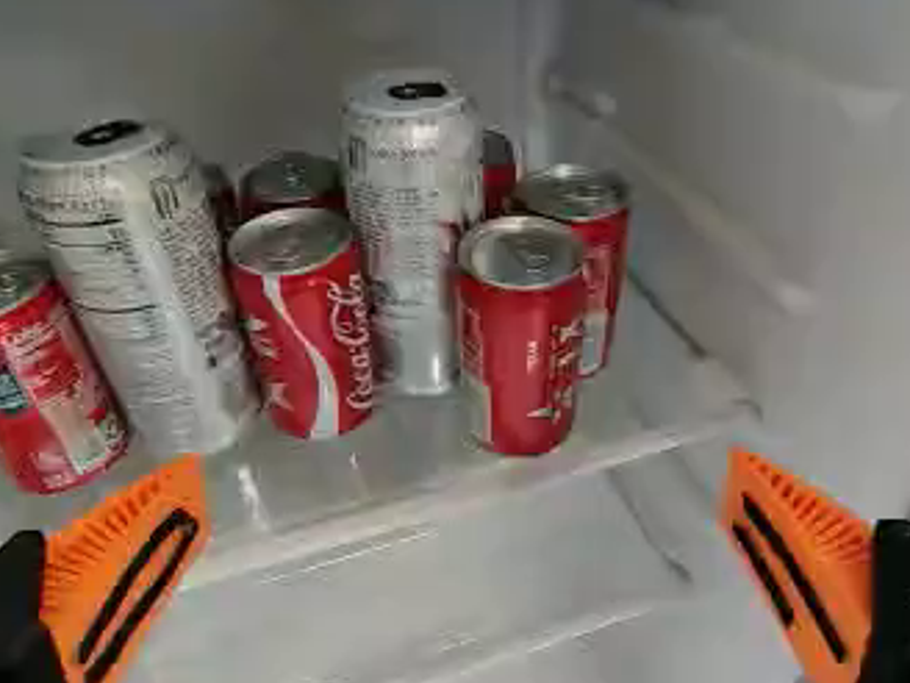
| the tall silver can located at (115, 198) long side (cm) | 15.0 |
